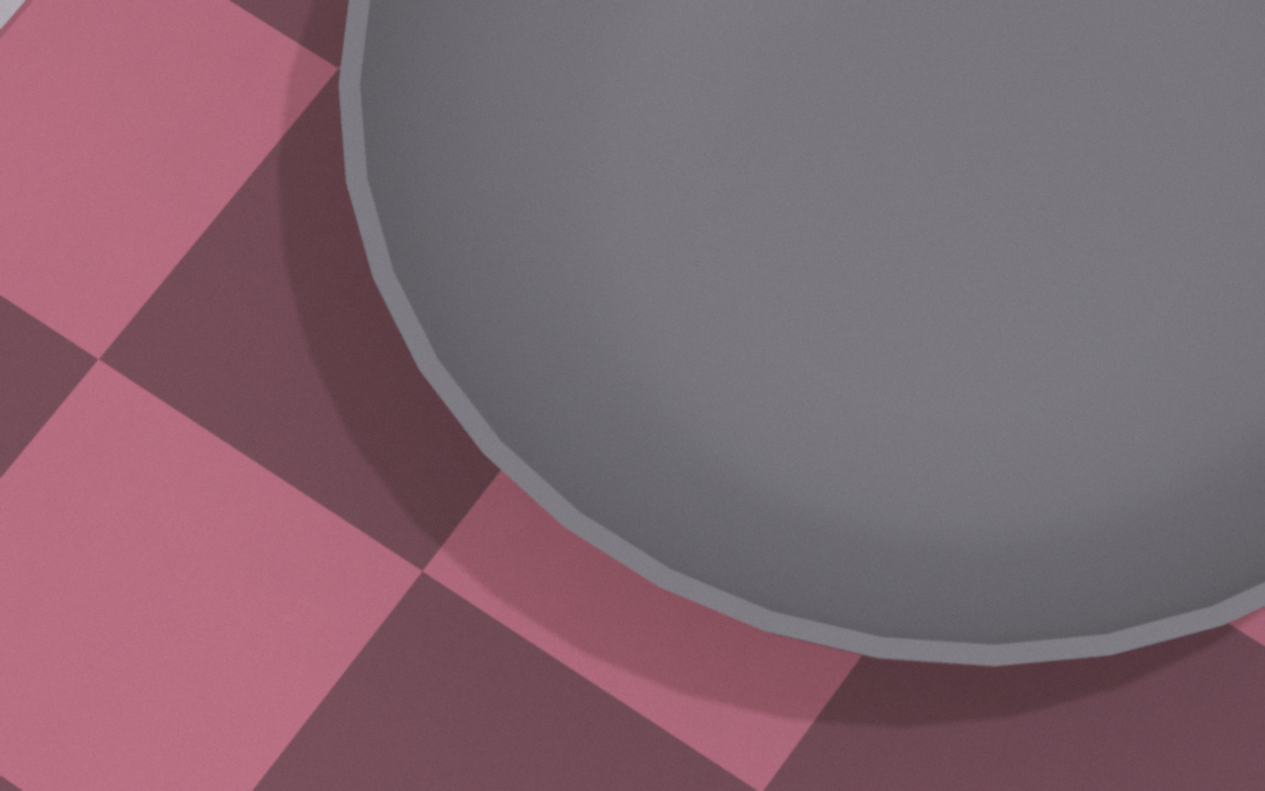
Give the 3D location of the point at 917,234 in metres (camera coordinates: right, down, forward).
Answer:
(0.042, -0.024, 0.675)

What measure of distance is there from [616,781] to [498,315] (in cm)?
6.9

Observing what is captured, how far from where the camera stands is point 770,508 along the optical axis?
0.650 meters

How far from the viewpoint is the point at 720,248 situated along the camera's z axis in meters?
0.674

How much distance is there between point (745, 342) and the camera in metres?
0.668

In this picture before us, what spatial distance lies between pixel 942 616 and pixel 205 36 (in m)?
0.153

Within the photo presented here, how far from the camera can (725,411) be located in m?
0.662

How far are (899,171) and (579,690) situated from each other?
0.094 m

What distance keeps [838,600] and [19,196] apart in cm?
14.5

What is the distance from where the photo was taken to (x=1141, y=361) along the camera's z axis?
0.665 metres

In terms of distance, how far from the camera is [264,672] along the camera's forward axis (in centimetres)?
65.2

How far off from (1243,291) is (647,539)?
10.3 centimetres

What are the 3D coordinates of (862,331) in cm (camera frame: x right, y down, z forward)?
(3.4, -0.9, 66.8)

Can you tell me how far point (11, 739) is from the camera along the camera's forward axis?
0.648m

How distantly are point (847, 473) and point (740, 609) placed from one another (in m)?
0.055

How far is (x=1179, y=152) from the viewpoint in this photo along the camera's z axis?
68.0 centimetres

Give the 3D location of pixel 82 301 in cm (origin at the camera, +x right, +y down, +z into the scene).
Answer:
(-8.2, -1.4, 67.7)

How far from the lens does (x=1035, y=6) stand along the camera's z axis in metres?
0.691
